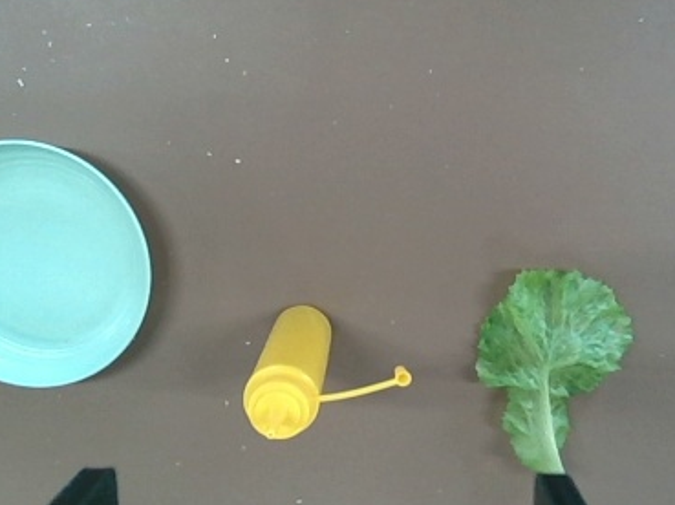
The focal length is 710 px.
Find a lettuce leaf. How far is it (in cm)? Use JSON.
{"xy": [549, 348], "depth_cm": 55.7}
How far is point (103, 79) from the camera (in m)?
0.546
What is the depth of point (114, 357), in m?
0.559
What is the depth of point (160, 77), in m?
0.544
